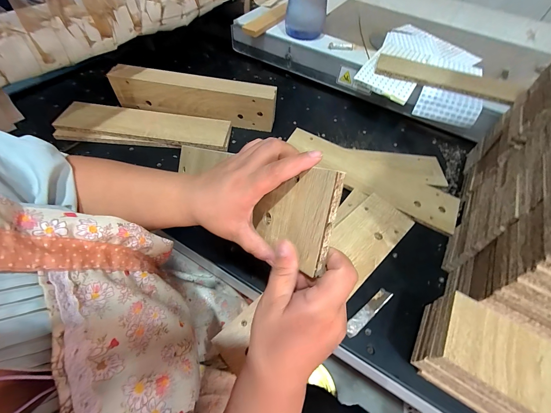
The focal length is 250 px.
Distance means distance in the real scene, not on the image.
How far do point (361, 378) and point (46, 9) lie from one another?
4.903ft

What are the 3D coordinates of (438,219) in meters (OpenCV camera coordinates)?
(0.315, 0.024, 0.491)

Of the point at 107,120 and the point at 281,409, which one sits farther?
the point at 107,120

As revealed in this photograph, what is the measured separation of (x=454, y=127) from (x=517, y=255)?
1.373 feet

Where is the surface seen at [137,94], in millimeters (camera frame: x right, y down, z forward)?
(-324, -263, 594)

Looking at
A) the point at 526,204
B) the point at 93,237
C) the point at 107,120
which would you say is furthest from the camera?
the point at 107,120

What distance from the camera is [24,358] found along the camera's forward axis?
165mm

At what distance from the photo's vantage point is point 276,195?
253 mm

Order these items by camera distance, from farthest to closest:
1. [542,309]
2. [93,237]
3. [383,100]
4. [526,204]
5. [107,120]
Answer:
[383,100] → [107,120] → [526,204] → [542,309] → [93,237]

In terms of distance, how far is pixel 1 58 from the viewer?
38.0 cm

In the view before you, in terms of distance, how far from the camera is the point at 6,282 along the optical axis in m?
0.178

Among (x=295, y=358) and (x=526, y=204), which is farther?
(x=526, y=204)

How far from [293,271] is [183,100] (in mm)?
533

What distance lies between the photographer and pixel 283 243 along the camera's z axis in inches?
8.38

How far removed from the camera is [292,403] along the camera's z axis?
0.196 metres

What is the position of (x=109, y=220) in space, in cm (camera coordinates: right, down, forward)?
(-15.6, 1.3, 23.9)

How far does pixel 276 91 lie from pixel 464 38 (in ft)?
2.247

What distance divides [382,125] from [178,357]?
0.681 meters

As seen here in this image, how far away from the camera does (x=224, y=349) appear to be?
0.330 metres

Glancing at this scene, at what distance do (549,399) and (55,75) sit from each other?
1224mm

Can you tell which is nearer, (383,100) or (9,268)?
(9,268)

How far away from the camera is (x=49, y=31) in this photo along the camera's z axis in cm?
41.5

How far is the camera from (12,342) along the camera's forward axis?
16.6cm
